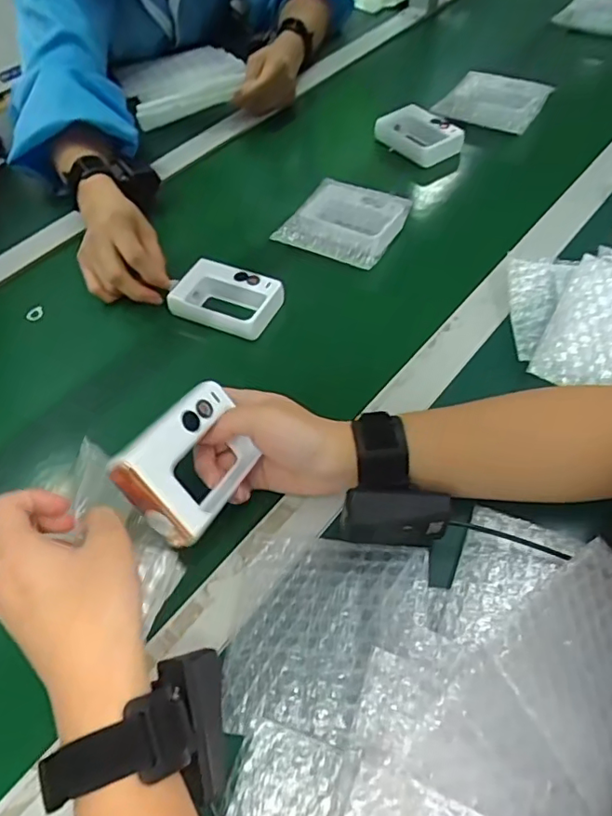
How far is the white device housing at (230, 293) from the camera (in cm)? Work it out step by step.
Edges: (172, 282), (274, 316)
Physical size: about 10.7 cm
Size in the image = sqrt((274 - 172)^2 + (316 - 282)^2) = 108 px
Focal length: about 560 px
Distance from the camera = focal length * physical size / size in the image = 560 * 10.7 / 108 = 55.5 cm
